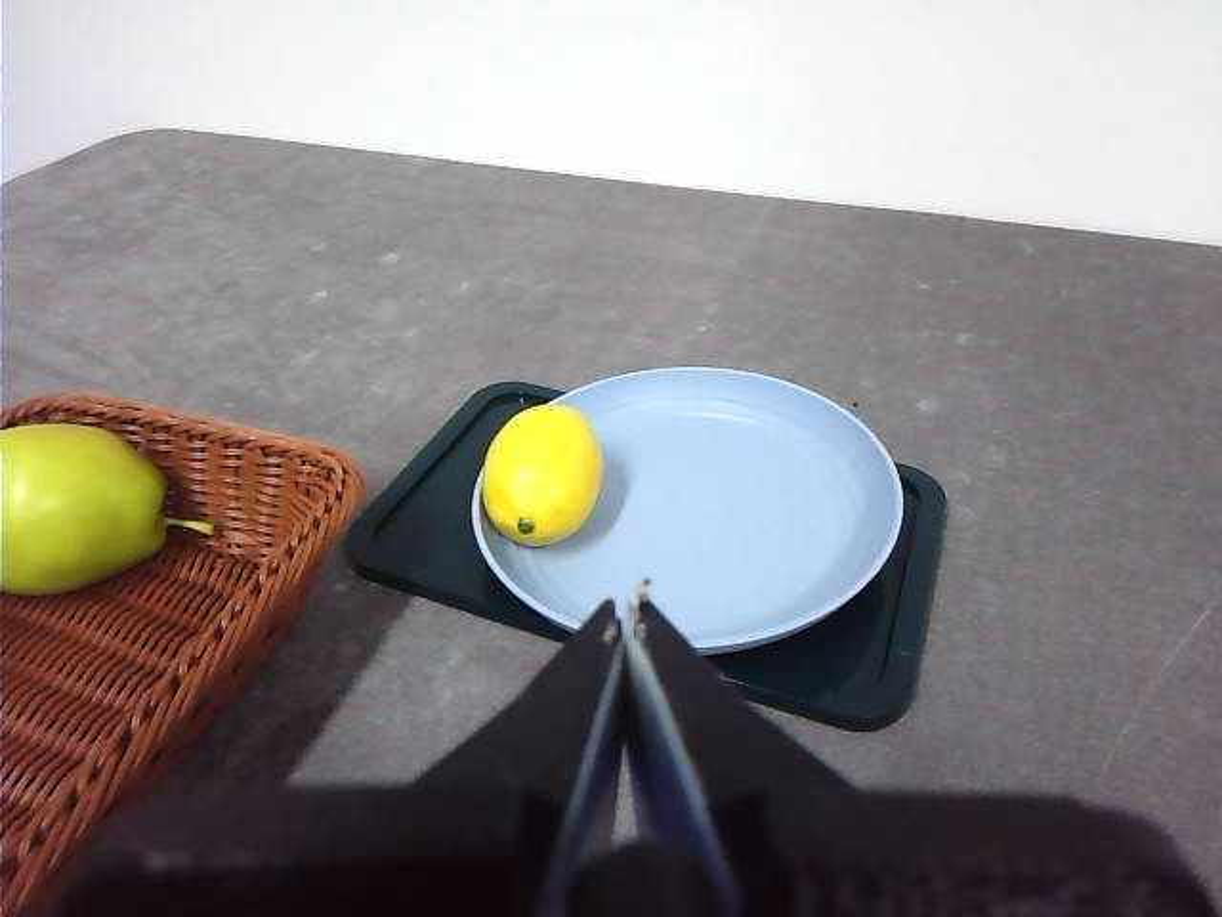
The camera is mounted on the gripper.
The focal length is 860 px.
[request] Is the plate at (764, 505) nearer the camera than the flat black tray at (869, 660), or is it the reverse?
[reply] the flat black tray
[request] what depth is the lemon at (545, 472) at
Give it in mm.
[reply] 377 millimeters
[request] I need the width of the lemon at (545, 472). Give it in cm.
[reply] 5.4 centimeters
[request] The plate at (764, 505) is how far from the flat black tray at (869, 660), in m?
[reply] 0.094 meters
